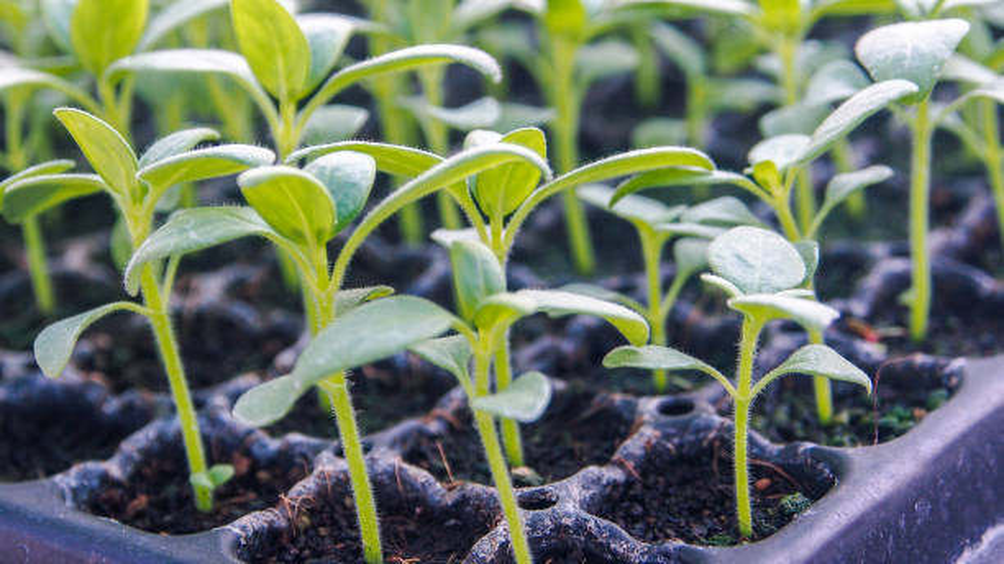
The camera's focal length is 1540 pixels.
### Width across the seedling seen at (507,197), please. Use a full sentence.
To grasp the seedling seen at (507,197), the gripper must open about 0.079 m.

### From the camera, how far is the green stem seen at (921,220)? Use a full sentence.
Relative to the camera, the green stem seen at (921,220) sits at a depth of 0.351 m.

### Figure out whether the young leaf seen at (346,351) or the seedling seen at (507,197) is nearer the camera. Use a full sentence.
Depth-wise, of the seedling seen at (507,197) and the young leaf seen at (346,351), the nearer is the young leaf.

